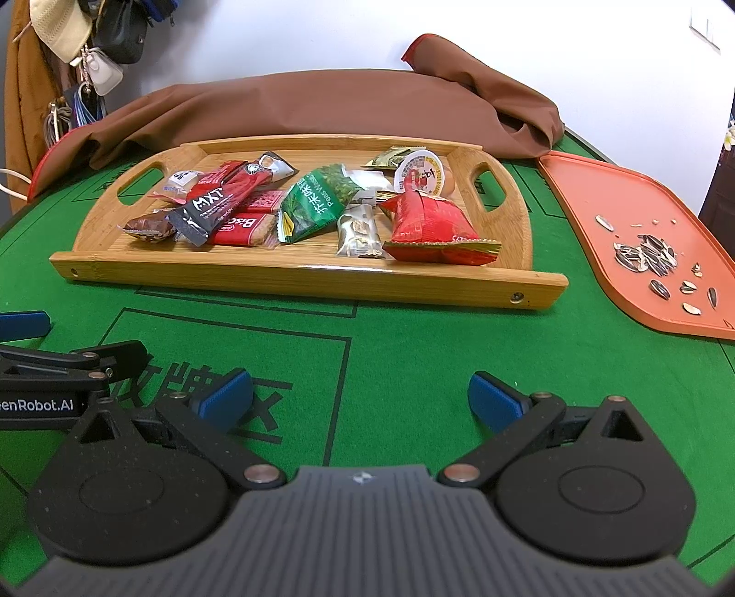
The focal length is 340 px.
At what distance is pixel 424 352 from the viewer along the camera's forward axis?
17.5 centimetres

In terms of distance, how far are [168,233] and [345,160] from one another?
20.3 cm

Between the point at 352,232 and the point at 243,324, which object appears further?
the point at 352,232

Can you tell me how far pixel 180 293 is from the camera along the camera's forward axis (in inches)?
8.06

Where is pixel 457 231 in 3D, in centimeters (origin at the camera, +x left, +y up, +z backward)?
(-5.1, 3.3, -18.0)

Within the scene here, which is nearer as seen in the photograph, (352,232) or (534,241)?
(352,232)

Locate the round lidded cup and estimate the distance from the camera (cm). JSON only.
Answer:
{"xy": [418, 174], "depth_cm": 25.7}

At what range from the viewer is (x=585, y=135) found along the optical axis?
788 mm

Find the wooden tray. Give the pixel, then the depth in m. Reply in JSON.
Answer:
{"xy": [294, 275], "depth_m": 0.187}

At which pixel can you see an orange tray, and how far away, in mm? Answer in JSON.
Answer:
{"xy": [643, 239], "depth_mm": 257}

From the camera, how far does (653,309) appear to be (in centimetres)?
19.2

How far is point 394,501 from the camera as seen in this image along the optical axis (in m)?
0.050

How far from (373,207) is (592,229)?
0.217m

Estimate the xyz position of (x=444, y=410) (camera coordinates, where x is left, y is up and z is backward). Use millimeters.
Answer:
(-37, -55, -149)

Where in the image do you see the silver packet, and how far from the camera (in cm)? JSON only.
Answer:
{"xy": [360, 232], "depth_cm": 21.1}

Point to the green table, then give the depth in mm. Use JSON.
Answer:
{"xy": [413, 348], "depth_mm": 177}

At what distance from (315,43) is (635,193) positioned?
2.751 feet

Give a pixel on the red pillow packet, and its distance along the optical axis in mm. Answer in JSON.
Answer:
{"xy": [434, 227], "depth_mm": 179}

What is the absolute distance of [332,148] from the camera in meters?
0.373

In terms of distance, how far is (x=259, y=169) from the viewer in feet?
0.895

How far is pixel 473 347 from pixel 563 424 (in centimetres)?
10.1

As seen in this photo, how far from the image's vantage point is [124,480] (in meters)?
0.045
